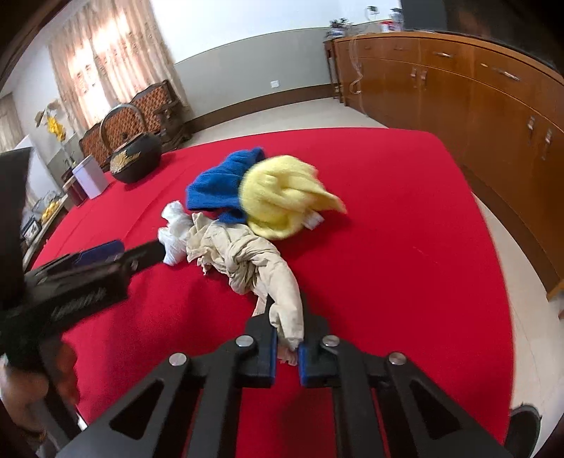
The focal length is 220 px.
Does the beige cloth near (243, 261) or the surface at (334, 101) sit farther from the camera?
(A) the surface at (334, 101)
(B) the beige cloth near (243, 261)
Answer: A
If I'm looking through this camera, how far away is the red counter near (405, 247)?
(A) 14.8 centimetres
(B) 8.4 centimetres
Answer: A
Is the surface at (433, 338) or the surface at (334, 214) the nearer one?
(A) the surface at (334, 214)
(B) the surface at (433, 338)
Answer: B
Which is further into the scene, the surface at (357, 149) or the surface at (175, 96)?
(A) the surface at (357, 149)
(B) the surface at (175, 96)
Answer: B
